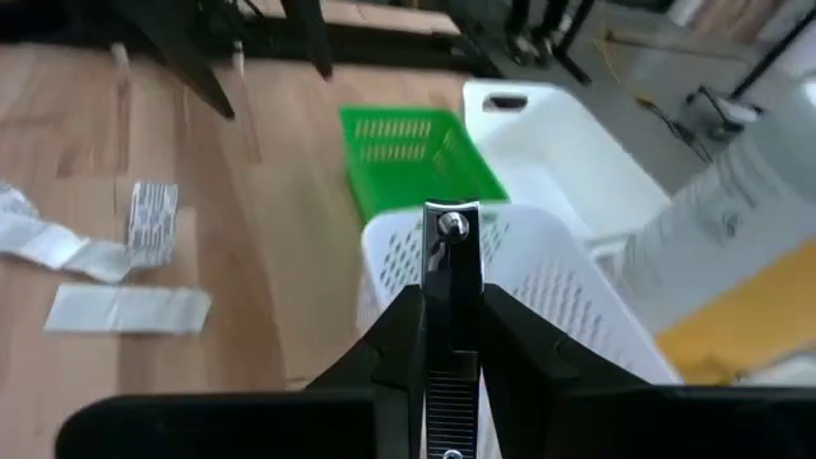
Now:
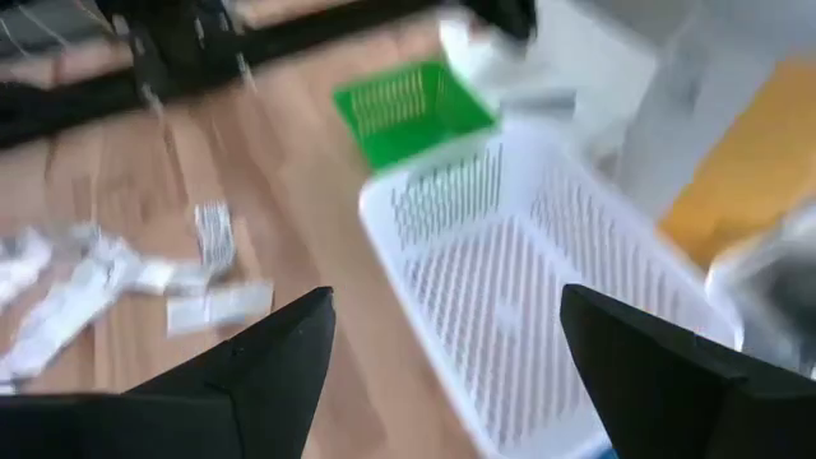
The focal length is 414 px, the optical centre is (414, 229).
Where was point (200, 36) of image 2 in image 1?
[199, 4]
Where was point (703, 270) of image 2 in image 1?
hidden
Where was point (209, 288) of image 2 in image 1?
[127, 281]
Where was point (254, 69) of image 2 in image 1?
[247, 59]
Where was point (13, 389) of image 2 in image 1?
out of view
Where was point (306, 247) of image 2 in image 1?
[263, 265]
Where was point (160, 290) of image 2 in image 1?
[54, 264]
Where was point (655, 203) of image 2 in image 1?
[654, 318]
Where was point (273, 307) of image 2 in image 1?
[204, 327]
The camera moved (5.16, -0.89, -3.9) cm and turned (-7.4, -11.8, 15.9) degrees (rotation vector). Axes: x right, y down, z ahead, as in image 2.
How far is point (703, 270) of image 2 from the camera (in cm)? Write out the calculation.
Match in image 1: hidden, so can't triangulate
Depth by eye ≈ 26.5 cm
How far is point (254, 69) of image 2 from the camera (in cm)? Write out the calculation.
Match in image 1: (247, 59)
Lens distortion: small
With the camera's turn undone = (247, 59) rotated by (7.4, 11.8, -15.9) degrees = (287, 49)
Shift in x = 287 - 254 = 33 px
Pixels from centre = 287 - 414 = -127 px
Depth = (focal length × move right - pixels from centre × move ahead) / shift = (414 × 5.16 - (-127) × (-3.9)) / 33 = (2136.24 - 495.3) / 33 = 1640.94 / 33 = 49.7 cm
